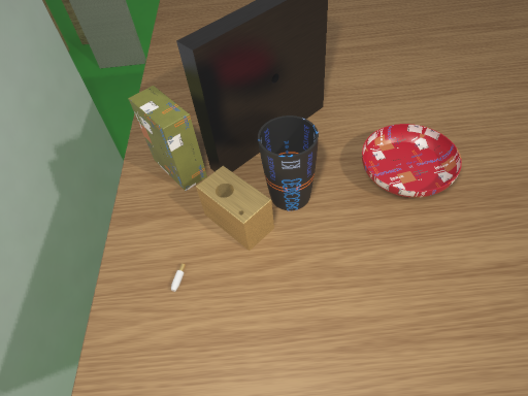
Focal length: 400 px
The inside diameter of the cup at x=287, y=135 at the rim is 0.064 m.
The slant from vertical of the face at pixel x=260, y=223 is 0 deg.
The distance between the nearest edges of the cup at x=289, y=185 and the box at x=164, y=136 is 0.090 m.
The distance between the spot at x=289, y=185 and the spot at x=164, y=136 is 0.163 m.
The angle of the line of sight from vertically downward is 39 deg.
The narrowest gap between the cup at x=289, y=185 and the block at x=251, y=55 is 0.057 m.
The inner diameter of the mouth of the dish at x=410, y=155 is 0.123 m.
